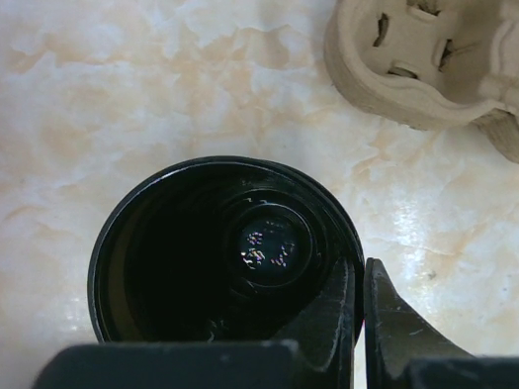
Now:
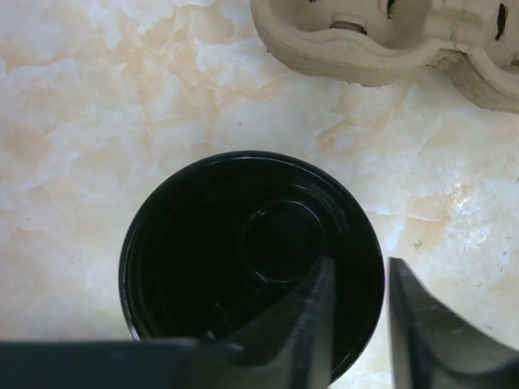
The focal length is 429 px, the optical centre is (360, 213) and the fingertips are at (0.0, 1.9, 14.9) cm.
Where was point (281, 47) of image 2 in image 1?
[359, 86]
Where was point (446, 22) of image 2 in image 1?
[498, 85]
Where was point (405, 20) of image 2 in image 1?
[458, 76]
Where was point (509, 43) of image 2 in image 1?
out of view
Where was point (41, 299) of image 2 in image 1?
[56, 301]
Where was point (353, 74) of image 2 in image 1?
[412, 118]
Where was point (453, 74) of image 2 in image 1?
[491, 129]
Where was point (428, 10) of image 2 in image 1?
[486, 73]
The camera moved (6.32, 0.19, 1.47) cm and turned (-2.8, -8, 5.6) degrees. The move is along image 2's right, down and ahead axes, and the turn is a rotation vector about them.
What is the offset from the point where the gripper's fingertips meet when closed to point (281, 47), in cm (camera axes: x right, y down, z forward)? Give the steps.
Same point in image 1: (359, 86)
Lens distortion: small
Corrected for the turn = (359, 86) rotated by (2.8, 8, -5.6) degrees = (406, 60)
Parallax in x = 406 - 281 = 125 px
Pixels from centre = 406 - 360 = 46 px
Depth = (focal length * move right - pixels from centre * move ahead) / parallax = (429 * 6.32 - 46 * 1.47) / 125 = (2711.28 - 67.62) / 125 = 2643.66 / 125 = 21.1 cm
Right of the camera = (x - centre x) * depth / focal length = (281 - 360) * 21.1 / 429 = -3.9 cm
Down from the camera = (y - centre y) * depth / focal length = (47 - 213) * 21.1 / 429 = -8.2 cm
Offset = (right, down, depth) - fingertips = (-3.9, -8.2, 21.1) - (0.0, 1.9, 14.9) = (-3.9, -10.1, 6.2) cm
Between the fingers? no
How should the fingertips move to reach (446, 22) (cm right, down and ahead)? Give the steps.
Same point in image 1: (498, 85)
Lens distortion: small
Corrected for the turn = (498, 85) rotated by (2.8, 8, -5.6) degrees = (555, 37)
Parallax in x = 555 - 446 = 109 px
Pixels from centre = 555 - 360 = 195 px
Depth = (focal length * move right - pixels from centre * move ahead) / parallax = (429 * 6.32 - 195 * 1.47) / 109 = (2711.28 - 286.65) / 109 = 2424.63 / 109 = 22.2 cm
Right of the camera = (x - centre x) * depth / focal length = (446 - 360) * 22.2 / 429 = 4.5 cm
Down from the camera = (y - centre y) * depth / focal length = (22 - 213) * 22.2 / 429 = -9.9 cm
Offset = (right, down, depth) - fingertips = (4.5, -9.9, 22.2) - (0.0, 1.9, 14.9) = (4.5, -11.8, 7.3) cm
Between the fingers? no
